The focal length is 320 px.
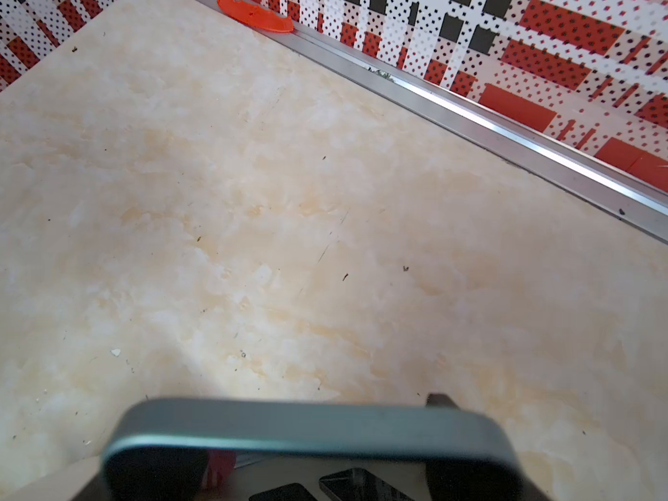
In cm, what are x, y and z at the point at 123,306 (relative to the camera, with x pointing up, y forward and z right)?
(-4.2, 25.0, -17.3)

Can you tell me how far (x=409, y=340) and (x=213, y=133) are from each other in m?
0.253

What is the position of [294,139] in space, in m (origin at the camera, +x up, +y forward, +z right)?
(0.101, 0.309, -0.040)

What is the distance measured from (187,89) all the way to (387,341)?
311 millimetres

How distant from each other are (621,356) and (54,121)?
1.772ft

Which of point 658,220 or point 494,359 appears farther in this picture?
point 658,220

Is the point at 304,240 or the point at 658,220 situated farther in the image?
the point at 658,220

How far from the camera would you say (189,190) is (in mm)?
288

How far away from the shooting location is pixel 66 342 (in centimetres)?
23.8

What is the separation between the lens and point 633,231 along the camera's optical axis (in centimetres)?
28.0

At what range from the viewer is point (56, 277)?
25.7 cm

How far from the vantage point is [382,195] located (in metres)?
0.289

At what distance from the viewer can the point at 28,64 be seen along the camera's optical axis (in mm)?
394

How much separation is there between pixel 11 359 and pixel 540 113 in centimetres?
50.9

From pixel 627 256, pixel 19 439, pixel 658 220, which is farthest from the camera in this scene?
pixel 658 220

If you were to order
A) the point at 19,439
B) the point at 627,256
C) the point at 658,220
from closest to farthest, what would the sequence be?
the point at 19,439 < the point at 627,256 < the point at 658,220

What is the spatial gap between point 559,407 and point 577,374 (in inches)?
1.03

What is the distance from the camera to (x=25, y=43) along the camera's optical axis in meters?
0.380

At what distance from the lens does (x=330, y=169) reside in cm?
29.9

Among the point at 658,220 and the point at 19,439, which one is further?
the point at 658,220

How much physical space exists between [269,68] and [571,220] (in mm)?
314

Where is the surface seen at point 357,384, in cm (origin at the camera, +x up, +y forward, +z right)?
(-8.8, 23.4, 1.5)

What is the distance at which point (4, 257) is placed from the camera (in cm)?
26.2
